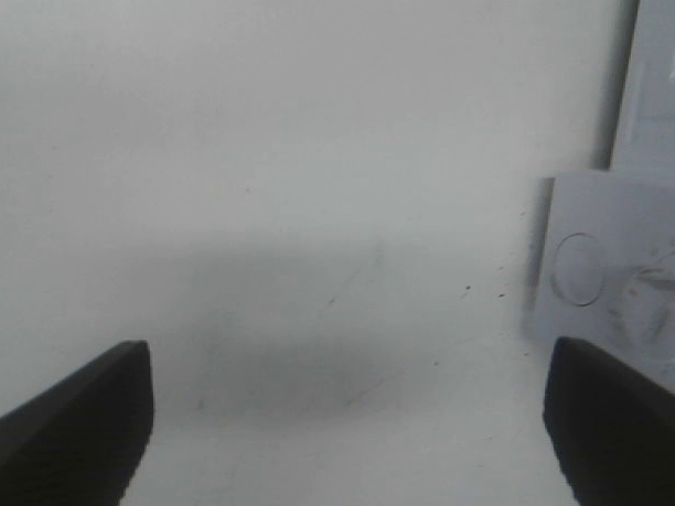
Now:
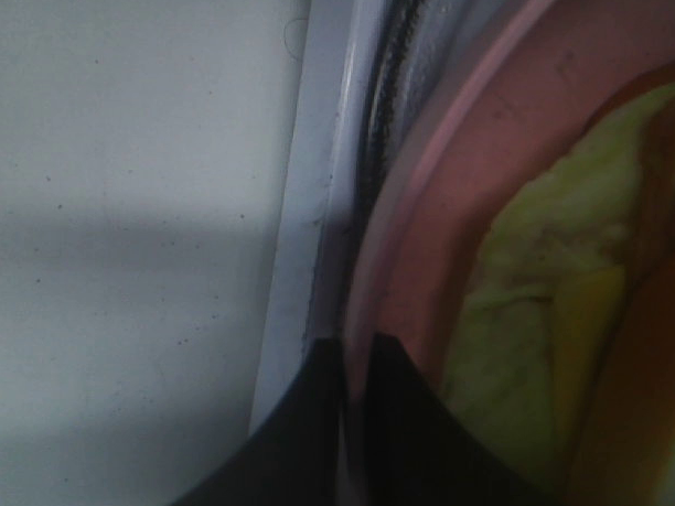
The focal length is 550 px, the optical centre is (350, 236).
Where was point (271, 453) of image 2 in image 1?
on the gripper
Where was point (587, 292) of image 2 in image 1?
out of view
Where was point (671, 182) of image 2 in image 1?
out of view
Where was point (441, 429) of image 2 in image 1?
on the gripper
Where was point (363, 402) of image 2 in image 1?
on the gripper
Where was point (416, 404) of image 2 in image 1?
on the gripper
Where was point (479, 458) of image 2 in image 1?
on the gripper
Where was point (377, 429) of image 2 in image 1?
on the gripper
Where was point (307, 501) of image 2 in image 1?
on the gripper
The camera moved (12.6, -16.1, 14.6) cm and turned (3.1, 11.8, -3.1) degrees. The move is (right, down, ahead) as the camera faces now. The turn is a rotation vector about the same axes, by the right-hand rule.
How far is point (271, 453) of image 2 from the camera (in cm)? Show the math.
Match in image 1: it moves with the camera, so can't triangulate
Depth by eye ≈ 7.4 cm
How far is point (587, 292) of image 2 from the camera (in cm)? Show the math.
Match in image 1: out of view, so can't triangulate
Depth by eye ≈ 13.5 cm
